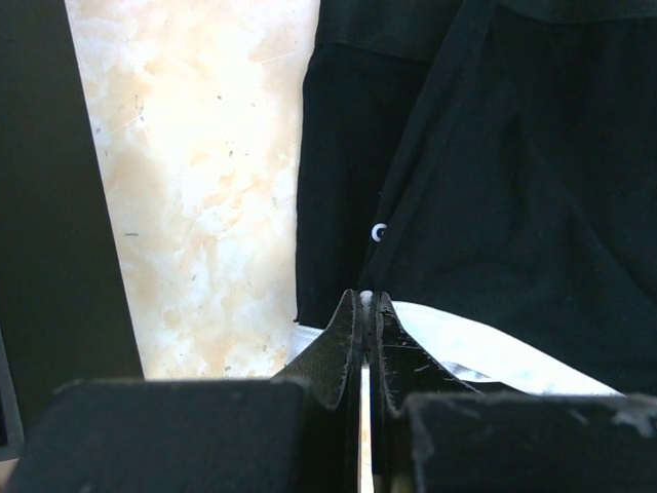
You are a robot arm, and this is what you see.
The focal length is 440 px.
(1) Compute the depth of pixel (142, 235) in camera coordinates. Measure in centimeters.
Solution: approx. 23.7 centimeters
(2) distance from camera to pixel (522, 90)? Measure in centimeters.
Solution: approx. 19.9 centimeters
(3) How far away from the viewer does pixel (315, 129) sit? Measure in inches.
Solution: approx. 8.5 inches
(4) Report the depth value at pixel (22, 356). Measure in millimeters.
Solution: approx. 170 millimeters
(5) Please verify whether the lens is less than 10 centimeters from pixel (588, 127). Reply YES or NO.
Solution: NO
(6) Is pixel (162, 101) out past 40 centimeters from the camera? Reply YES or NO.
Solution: NO
